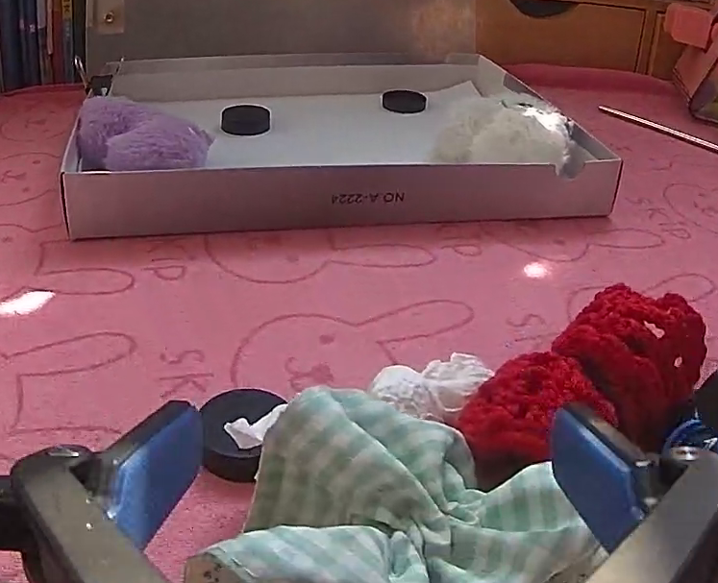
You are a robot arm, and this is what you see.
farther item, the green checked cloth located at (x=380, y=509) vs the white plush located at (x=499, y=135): white plush
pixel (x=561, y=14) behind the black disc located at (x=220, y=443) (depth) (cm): 39.8
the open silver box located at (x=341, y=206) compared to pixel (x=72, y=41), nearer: open silver box located at (x=341, y=206)
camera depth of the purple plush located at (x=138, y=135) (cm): 35.9
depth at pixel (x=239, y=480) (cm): 21.5
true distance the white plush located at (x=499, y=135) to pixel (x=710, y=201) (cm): 15.7
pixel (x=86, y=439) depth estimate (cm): 22.5
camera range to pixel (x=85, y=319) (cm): 28.2
